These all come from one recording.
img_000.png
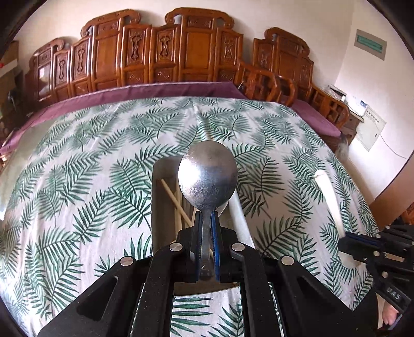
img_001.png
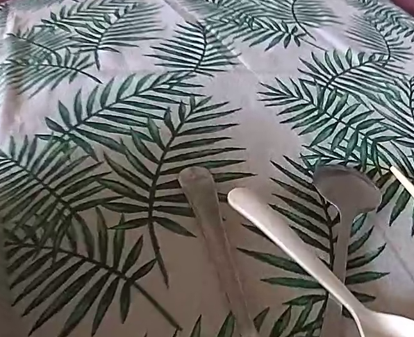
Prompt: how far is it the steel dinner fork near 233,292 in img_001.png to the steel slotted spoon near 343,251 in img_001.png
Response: 2.5 in.

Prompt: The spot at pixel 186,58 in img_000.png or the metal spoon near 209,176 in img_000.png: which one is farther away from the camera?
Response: The spot at pixel 186,58 in img_000.png.

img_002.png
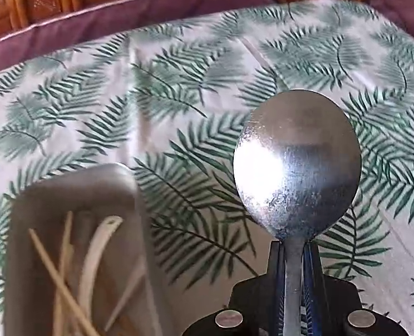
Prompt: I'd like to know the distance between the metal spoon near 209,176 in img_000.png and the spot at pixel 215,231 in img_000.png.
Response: 1.5 in.

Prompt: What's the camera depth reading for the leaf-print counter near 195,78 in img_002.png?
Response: 18.0 in.

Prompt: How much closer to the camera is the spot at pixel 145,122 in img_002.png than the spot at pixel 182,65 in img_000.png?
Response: 21.7 in.

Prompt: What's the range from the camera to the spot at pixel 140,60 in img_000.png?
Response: 33.6 in.

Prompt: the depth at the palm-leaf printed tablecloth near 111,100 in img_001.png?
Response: 11.3 in.

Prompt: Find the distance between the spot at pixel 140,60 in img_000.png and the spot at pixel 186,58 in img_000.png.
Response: 13.3 in.

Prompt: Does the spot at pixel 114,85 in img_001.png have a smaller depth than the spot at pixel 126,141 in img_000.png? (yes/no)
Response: Yes.

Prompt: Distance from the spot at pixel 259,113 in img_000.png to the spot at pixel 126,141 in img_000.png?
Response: 18.3 in.

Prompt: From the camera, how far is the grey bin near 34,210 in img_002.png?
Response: 11.2 in.

